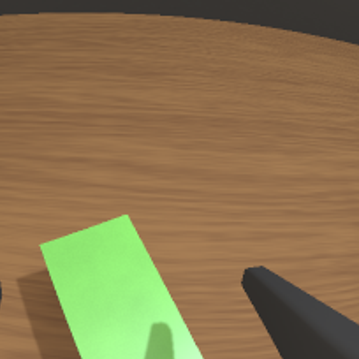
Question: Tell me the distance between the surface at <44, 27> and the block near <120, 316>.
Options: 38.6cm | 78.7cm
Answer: 38.6cm

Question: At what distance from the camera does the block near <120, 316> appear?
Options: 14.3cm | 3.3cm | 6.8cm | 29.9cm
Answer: 14.3cm

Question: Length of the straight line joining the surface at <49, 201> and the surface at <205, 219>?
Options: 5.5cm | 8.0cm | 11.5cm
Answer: 11.5cm

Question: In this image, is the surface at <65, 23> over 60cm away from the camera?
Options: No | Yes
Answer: No

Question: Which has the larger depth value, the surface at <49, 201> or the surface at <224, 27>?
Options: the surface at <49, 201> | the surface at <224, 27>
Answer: the surface at <224, 27>

